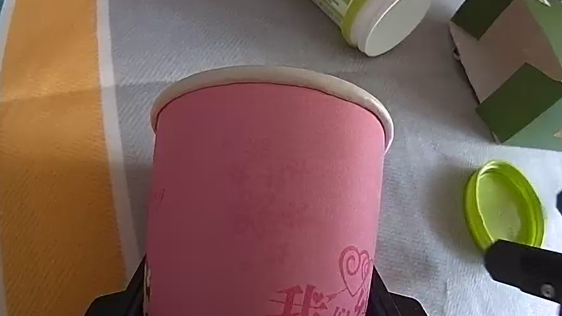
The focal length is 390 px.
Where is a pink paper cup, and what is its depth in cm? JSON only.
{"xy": [265, 256], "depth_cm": 7.6}
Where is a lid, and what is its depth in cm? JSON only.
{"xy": [506, 203], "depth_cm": 17.8}
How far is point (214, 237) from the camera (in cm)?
7.8
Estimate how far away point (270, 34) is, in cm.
18.9
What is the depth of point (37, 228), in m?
0.122
